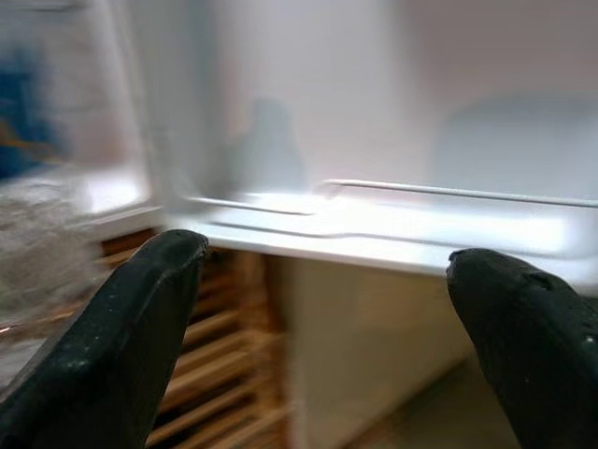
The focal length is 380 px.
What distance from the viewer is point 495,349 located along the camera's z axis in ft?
0.260

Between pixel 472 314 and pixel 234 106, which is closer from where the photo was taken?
pixel 472 314

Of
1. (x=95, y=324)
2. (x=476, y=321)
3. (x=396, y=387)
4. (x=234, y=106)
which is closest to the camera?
(x=95, y=324)

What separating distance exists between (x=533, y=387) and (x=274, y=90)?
0.234 metres

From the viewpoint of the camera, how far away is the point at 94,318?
6.1cm

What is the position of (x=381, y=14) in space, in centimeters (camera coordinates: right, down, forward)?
(4.7, -11.7, 21.4)

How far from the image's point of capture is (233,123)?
0.932 ft

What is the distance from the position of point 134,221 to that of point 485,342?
39.1 centimetres

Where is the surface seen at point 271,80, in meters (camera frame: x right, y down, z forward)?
(-0.019, -0.096, 0.258)

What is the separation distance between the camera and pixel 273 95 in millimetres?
263

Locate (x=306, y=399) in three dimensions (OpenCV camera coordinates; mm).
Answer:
(12, 297, 624)

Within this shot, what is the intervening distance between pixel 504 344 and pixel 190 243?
0.238ft

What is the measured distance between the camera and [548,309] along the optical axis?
0.216 ft

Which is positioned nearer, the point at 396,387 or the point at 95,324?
the point at 95,324

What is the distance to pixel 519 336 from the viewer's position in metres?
0.071

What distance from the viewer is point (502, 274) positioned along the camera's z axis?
7.8cm

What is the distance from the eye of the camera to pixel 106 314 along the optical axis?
61mm

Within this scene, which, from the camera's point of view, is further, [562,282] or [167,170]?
[167,170]

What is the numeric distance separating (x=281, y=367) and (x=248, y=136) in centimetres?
41.7

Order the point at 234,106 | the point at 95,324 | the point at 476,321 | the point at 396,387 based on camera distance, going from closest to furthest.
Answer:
the point at 95,324 < the point at 476,321 < the point at 234,106 < the point at 396,387

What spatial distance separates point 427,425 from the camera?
0.837m

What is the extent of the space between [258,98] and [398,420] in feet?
2.736
